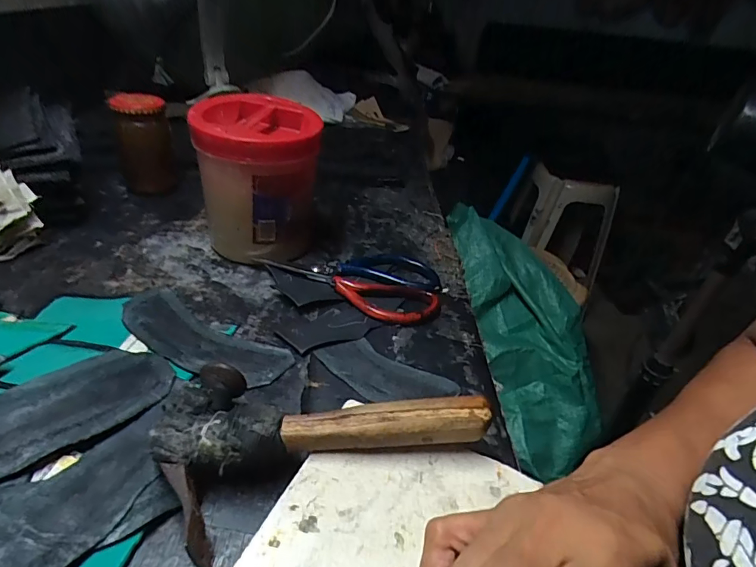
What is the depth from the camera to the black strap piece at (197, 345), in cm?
34.8
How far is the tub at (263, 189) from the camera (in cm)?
44.5
